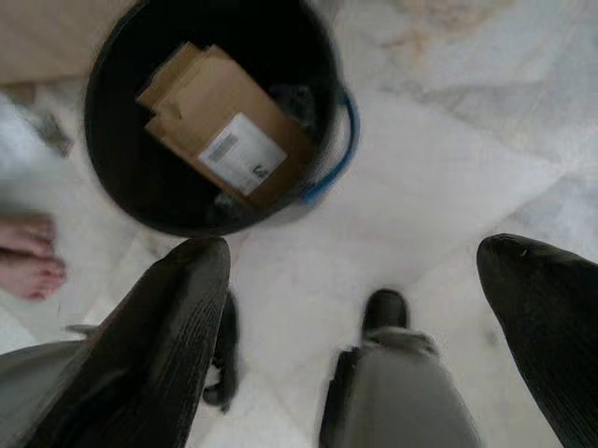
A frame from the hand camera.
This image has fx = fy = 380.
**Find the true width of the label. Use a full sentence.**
Edge to edge, the label spans 9.4 cm.

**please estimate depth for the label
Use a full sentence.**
Judging by eye, the label is 53.8 cm from the camera.

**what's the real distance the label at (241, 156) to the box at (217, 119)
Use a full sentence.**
The 3D distance between the label at (241, 156) and the box at (217, 119) comes to 6.2 cm.

